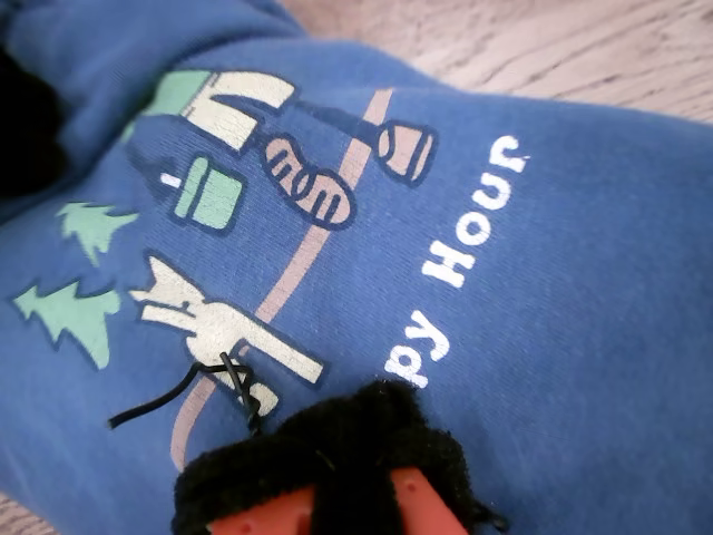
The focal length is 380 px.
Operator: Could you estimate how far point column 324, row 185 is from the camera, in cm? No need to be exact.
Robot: 12
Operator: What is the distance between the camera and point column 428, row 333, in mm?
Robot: 108
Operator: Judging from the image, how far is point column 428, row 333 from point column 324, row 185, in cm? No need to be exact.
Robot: 6
